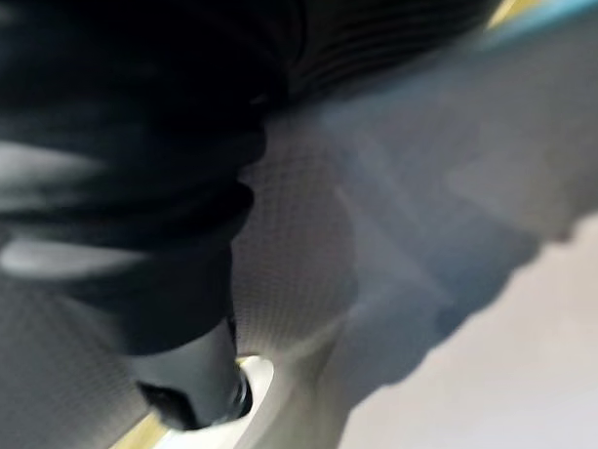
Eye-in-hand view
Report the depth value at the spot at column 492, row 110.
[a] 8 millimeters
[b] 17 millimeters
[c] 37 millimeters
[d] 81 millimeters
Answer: d
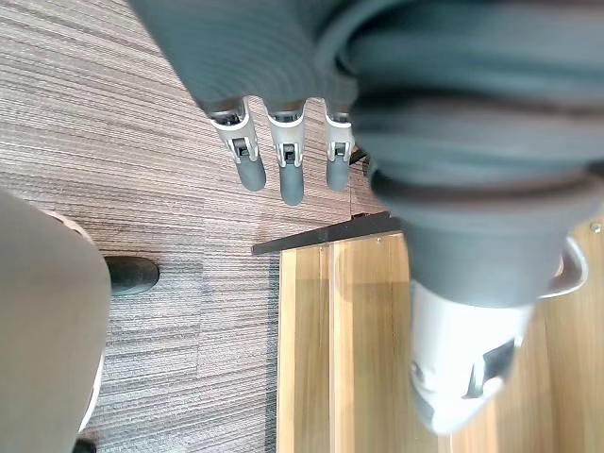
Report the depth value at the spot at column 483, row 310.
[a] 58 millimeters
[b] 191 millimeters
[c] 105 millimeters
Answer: a
